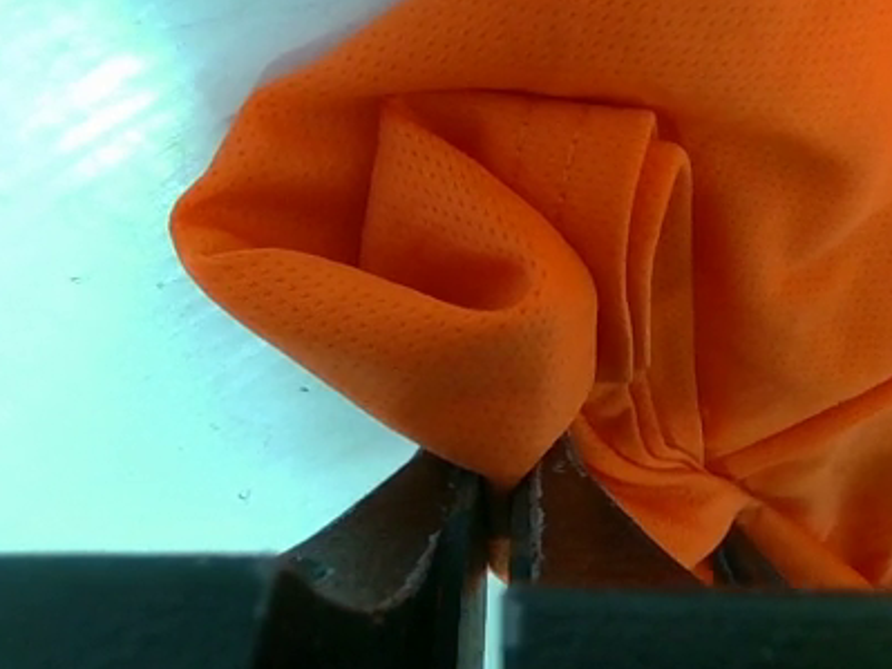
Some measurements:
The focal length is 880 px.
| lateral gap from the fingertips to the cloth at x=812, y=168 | right by 4.3 cm |
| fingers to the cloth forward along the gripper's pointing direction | 1.4 cm |
